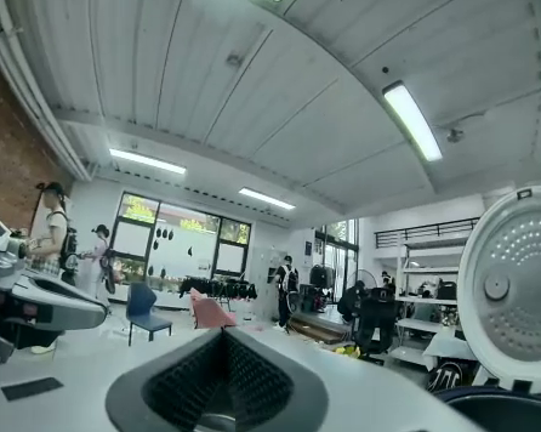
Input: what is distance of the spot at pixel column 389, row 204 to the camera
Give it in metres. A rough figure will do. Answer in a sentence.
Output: Relative to the camera, the spot at pixel column 389, row 204 sits at a depth of 3.55 metres.
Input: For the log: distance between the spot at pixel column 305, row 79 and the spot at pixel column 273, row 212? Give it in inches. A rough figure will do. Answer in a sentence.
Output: The segment joining the spot at pixel column 305, row 79 and the spot at pixel column 273, row 212 has a length of 154 inches.
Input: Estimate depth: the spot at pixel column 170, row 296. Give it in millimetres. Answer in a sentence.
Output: Looking through the camera, the spot at pixel column 170, row 296 is about 3534 millimetres away.
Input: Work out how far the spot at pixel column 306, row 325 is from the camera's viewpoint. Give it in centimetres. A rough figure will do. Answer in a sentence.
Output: From the lens, the spot at pixel column 306, row 325 is about 384 centimetres away.
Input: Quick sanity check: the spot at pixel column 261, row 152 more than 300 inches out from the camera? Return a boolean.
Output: False
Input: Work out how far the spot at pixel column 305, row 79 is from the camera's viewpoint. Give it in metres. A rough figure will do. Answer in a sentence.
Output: The spot at pixel column 305, row 79 sits 1.60 metres from the camera.
